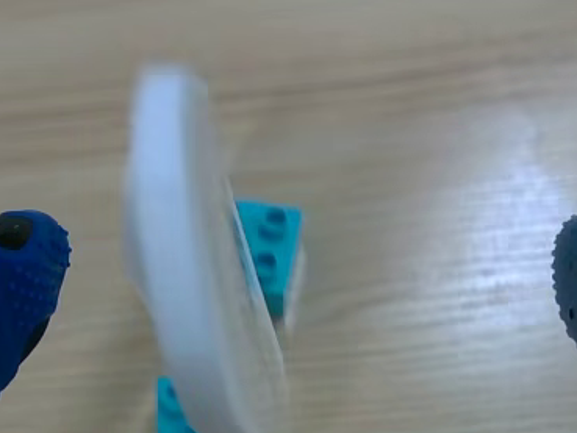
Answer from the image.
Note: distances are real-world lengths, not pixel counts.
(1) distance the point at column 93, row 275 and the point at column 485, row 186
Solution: About 6.0 inches, straight-line.
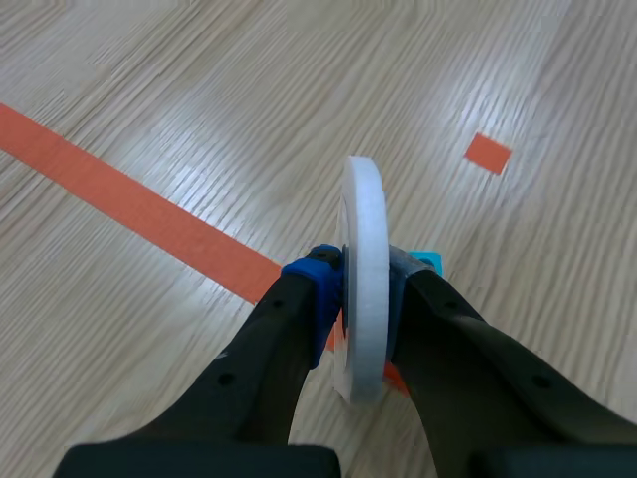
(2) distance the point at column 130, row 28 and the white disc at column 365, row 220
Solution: About 7.9 inches, straight-line.
